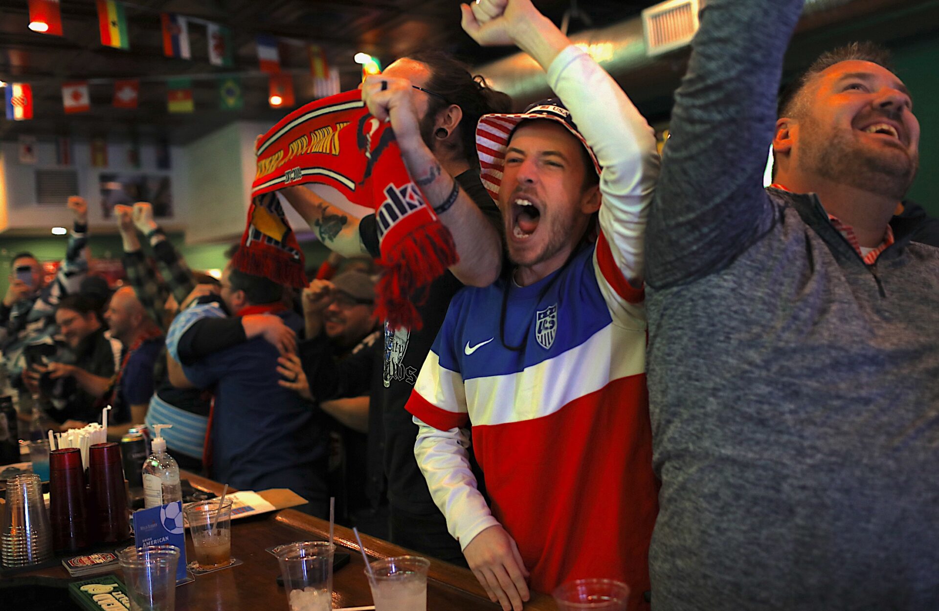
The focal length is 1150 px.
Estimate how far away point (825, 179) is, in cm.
173.4
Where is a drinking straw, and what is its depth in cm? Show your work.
Pixel: (364, 556)
Edges: (353, 527), (374, 584)
Apparent size = √((374 − 353)² + (584 − 527)²) = 61 px
Physical size ≈ 8.4 cm
Distance = focal length × physical size / apparent size = 1150 × 8.4 / 61 = 158.4 cm
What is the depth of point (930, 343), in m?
1.579
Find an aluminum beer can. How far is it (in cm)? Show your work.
Pixel: (133, 457)
Edges: (132, 429), (134, 487)
Apparent size = √((134 − 132)² + (487 − 429)²) = 58 px
Physical size ≈ 13.0 cm
Distance = focal length × physical size / apparent size = 1150 × 13.0 / 58 = 257.8 cm
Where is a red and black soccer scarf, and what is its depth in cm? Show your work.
Pixel: (363, 182)
Edges: (272, 128), (430, 281)
Apparent size = √((430 − 272)² + (281 − 128)²) = 220 px
Physical size ≈ 41.0 cm
Distance = focal length × physical size / apparent size = 1150 × 41.0 / 220 = 214.3 cm
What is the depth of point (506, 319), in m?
1.827
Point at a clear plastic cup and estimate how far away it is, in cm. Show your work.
Pixel: (211, 532)
Edges: (207, 500), (215, 568)
Apparent size = √((215 − 207)² + (568 − 500)²) = 68 px
Physical size ≈ 11.7 cm
Distance = focal length × physical size / apparent size = 1150 × 11.7 / 68 = 197.9 cm
